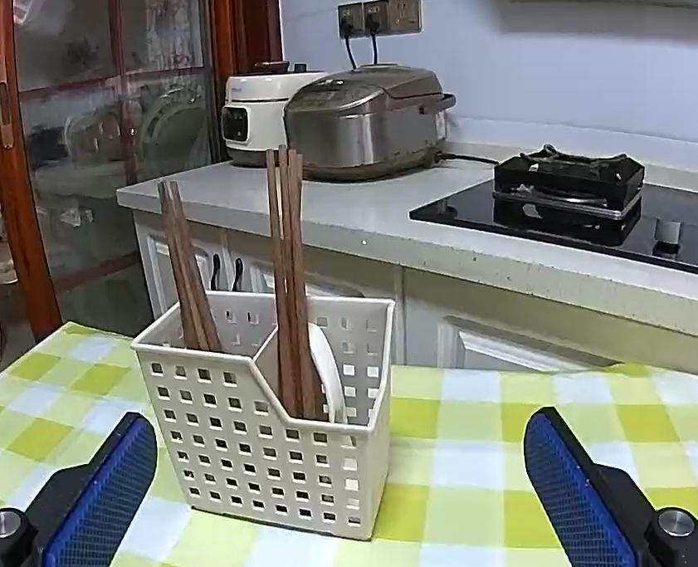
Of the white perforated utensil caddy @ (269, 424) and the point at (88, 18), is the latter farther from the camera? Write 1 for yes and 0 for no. 1
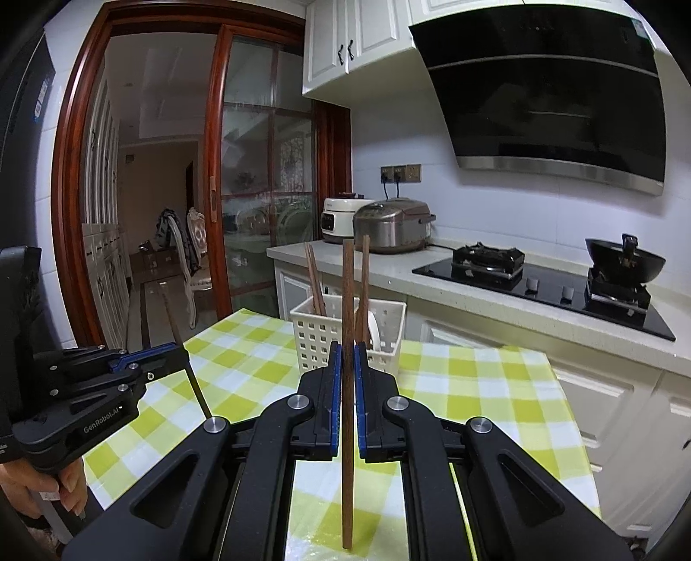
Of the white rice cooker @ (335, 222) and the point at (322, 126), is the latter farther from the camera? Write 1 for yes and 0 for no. 1
